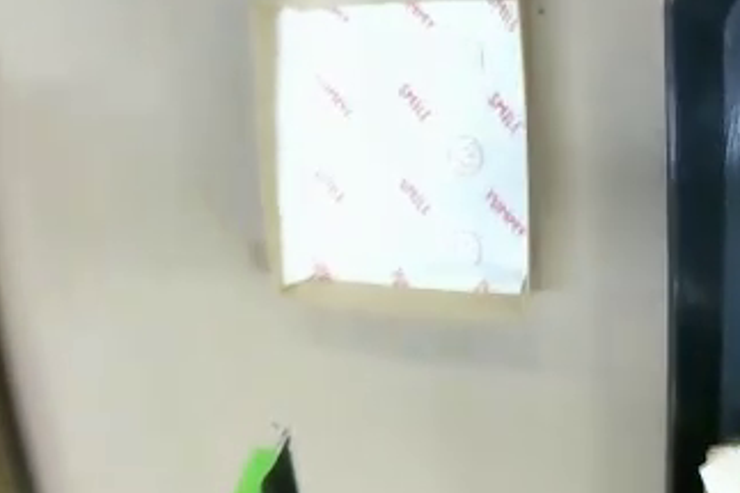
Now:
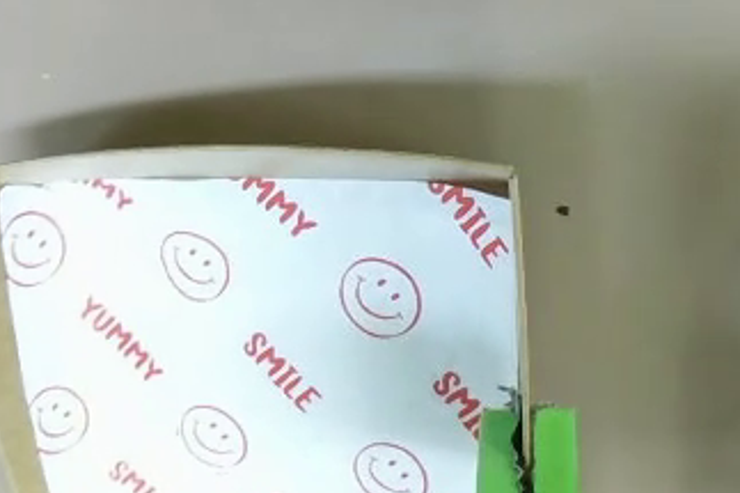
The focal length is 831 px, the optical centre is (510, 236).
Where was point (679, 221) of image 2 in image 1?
[593, 17]
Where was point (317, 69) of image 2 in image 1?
out of view
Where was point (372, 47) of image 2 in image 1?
out of view
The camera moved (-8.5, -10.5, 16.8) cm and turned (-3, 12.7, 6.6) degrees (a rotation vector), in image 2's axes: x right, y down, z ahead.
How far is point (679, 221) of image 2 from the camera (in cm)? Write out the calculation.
In image 1: (593, 17)
Lens distortion: small
With the camera's turn undone = (593, 17) rotated by (3, -12.7, -6.6) degrees = (379, -29)
Shift in x = 379 - 679 = -300 px
Pixels from centre = 379 - 510 = -131 px
Depth = (focal length * move right - pixels from centre * move ahead) / shift = (831 * (-8.5) - (-131) * 16.8) / (-300) = (-7063.5 - (-2200.8)) / (-300) = -4862.7 / (-300) = 16.2 cm
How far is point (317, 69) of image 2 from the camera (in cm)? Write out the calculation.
In image 1: out of view, so can't triangulate
Depth by eye ≈ 16.4 cm
